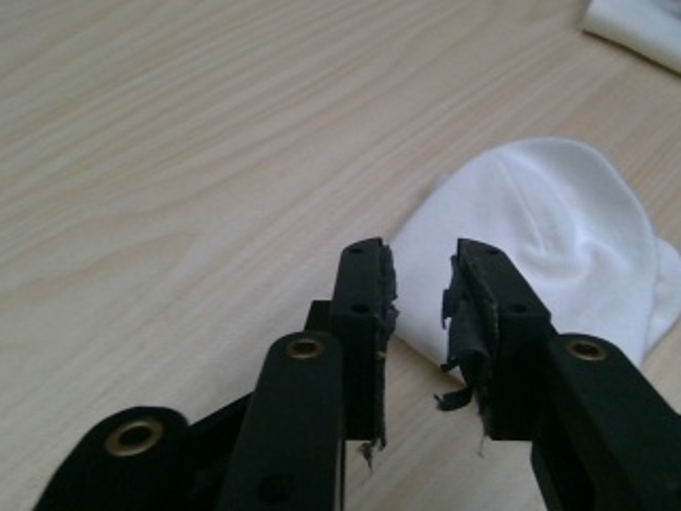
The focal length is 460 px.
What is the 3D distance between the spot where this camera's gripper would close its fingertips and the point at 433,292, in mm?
16

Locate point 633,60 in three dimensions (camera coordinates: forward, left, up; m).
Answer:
(0.219, -0.147, 0.098)

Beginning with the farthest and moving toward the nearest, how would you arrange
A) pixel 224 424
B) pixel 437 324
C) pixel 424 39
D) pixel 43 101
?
pixel 424 39
pixel 43 101
pixel 437 324
pixel 224 424

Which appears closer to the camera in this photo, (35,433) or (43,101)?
(35,433)

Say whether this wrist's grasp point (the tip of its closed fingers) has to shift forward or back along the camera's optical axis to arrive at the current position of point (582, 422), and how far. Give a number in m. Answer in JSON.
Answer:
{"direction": "back", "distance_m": 0.054}

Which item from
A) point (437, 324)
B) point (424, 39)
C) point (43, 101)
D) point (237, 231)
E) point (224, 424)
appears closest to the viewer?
point (224, 424)

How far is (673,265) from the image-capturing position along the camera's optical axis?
15.0 cm

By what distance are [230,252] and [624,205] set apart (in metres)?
0.136

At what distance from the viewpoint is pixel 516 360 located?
75 millimetres

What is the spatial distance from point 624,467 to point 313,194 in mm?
140

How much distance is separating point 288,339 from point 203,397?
77 mm

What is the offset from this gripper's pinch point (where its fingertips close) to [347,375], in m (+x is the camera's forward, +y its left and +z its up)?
(-0.035, 0.018, -0.012)

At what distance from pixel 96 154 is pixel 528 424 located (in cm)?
17.6

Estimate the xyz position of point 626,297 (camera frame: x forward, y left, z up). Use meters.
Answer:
(0.143, -0.094, -0.014)

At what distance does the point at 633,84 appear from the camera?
209mm

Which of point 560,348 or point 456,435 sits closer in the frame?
point 560,348

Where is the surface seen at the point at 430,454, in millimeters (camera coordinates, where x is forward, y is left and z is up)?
(129, -26, -57)

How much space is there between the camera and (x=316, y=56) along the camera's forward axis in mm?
213

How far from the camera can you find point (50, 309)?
15.1 centimetres

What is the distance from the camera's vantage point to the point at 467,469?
0.127 m

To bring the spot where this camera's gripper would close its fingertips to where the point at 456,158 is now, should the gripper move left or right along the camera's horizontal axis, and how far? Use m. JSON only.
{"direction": "right", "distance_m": 0.028}

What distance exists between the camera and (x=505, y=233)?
14.9 centimetres

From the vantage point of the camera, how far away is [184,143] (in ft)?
0.607

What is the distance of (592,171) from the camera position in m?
0.153

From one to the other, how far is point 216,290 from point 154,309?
19mm

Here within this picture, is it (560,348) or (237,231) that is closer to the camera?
(560,348)

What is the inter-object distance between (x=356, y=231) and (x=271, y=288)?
36mm
